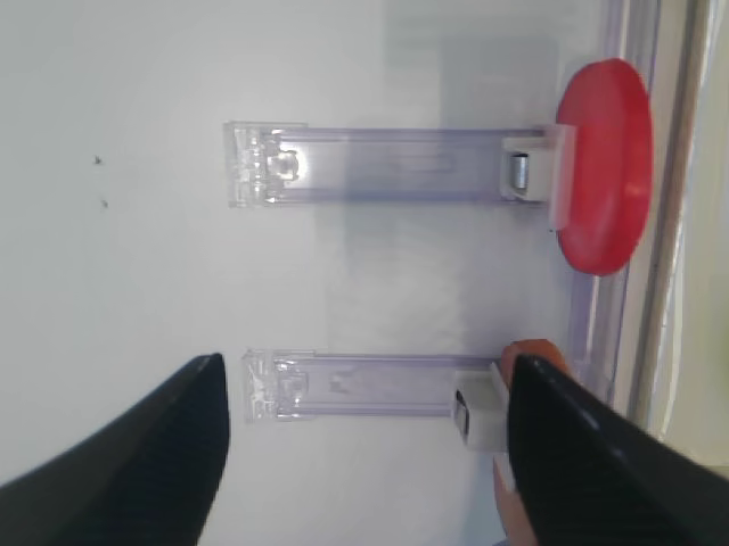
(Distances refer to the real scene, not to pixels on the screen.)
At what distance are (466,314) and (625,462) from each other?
205 mm

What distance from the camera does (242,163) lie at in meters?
0.261

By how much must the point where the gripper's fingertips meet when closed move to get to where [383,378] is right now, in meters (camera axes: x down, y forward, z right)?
(0.040, 0.169, 0.008)

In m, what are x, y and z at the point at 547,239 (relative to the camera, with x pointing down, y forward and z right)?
(-0.004, 0.271, 0.088)

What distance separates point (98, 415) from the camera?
29.7cm

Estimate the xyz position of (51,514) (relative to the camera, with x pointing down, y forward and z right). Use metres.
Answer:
(0.030, 0.062, -0.035)

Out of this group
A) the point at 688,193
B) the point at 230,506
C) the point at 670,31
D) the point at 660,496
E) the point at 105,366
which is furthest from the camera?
the point at 230,506

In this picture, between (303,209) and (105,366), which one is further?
(105,366)

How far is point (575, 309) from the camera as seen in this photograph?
0.280m

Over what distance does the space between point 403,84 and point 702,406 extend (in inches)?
8.96

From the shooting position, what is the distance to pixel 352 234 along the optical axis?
0.270m

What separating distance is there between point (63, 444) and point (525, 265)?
0.857ft

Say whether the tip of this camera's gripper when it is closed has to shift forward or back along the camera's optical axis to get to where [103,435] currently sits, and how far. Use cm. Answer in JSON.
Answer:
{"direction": "back", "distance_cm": 3.8}

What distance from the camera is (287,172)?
0.861 feet

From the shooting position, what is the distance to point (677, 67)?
0.249 metres

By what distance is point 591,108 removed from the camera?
19.9cm

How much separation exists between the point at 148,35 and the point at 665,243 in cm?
25.6

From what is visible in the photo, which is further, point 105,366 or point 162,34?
point 105,366

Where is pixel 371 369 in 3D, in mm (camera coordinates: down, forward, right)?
(63, 289, 3)

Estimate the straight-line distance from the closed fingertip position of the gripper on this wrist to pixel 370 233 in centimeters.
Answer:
15.3

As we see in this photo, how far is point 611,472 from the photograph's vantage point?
7.9 cm

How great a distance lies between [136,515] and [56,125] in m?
0.233

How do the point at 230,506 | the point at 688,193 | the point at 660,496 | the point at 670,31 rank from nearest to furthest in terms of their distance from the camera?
the point at 660,496 → the point at 670,31 → the point at 688,193 → the point at 230,506

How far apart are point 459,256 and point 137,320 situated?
165 millimetres

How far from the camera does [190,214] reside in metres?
0.268

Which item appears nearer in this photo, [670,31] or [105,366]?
[670,31]

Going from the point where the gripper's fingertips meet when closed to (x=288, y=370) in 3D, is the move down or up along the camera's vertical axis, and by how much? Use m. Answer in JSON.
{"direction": "down", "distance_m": 0.036}
